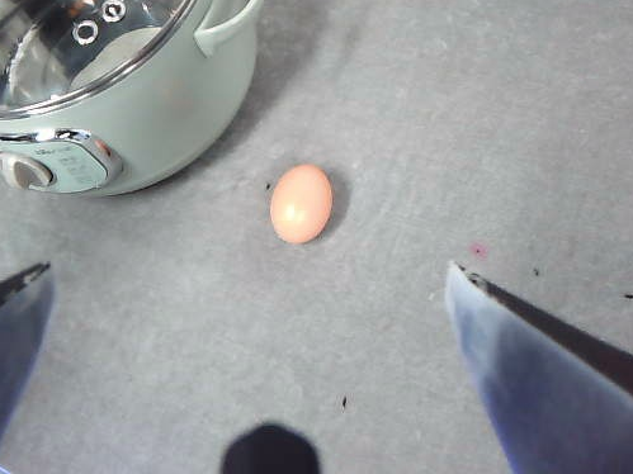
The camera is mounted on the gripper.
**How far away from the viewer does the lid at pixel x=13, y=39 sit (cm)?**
48.2 cm.

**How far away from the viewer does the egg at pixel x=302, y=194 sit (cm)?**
39.3 cm.

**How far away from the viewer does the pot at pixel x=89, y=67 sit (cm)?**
51.3 cm.

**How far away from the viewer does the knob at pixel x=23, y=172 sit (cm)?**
39.9 cm.

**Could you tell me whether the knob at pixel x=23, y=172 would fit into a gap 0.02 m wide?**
No.

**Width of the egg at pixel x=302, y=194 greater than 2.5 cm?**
Yes.

